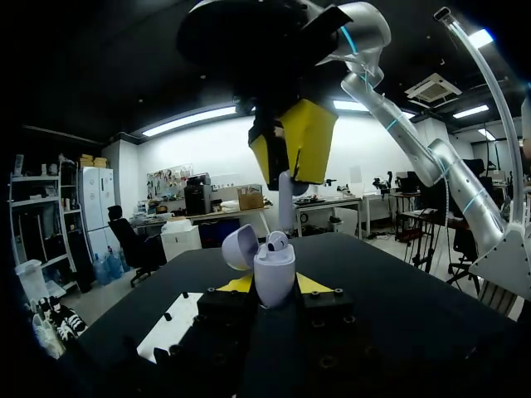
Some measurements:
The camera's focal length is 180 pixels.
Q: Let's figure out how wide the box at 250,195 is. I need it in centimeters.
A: Roughly 34.3 centimeters
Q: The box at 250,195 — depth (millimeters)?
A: Roughly 2457 millimeters
